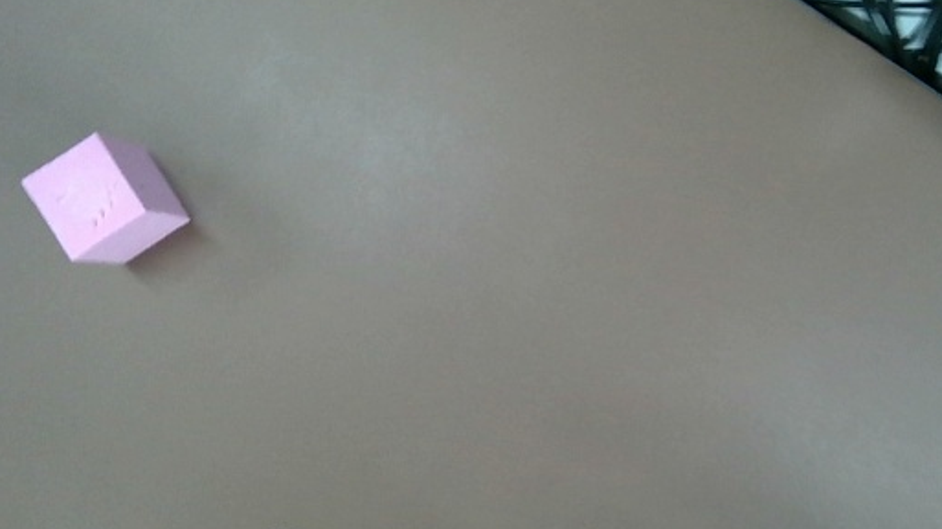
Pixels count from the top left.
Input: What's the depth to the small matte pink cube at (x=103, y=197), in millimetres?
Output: 466mm
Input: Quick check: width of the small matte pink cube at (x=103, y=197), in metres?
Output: 0.080m
